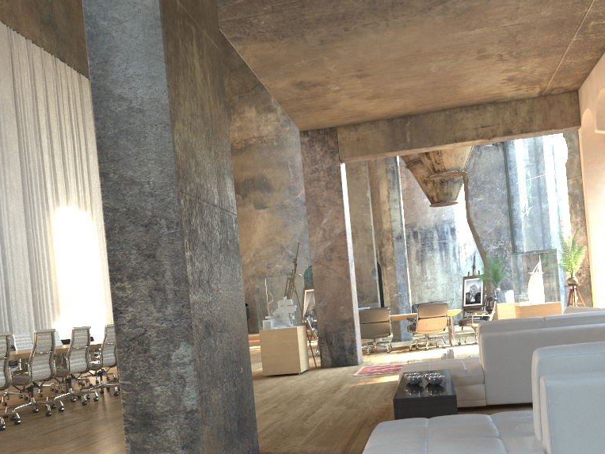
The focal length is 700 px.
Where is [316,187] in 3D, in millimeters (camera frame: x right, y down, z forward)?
(221, -622, 11473)

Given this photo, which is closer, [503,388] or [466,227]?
[503,388]

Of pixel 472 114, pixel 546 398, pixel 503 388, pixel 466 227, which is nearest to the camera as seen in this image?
pixel 546 398

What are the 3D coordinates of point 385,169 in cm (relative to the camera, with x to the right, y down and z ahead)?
(202, -138, 1742)

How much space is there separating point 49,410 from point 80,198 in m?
13.2

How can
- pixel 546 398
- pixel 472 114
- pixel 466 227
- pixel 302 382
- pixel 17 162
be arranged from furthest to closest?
1. pixel 466 227
2. pixel 17 162
3. pixel 472 114
4. pixel 302 382
5. pixel 546 398

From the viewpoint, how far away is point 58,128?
19685 mm

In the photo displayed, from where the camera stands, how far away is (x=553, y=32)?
27.6ft

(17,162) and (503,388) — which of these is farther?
(17,162)

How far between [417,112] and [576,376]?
9.08 meters

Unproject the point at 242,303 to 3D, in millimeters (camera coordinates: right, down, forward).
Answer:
(-404, 518, 4673)

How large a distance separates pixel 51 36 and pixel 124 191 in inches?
728

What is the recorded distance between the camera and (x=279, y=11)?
23.3ft

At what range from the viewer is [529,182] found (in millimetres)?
55103

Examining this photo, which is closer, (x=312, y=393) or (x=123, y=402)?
(x=123, y=402)

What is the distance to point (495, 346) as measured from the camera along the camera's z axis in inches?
219

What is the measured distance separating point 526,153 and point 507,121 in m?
48.4

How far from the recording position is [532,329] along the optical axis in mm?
5599

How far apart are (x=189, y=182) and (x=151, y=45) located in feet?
2.39

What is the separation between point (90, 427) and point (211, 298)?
133 inches

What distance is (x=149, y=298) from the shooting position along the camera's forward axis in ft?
12.1

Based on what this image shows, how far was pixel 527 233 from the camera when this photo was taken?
5160cm

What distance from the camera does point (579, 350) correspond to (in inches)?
98.7
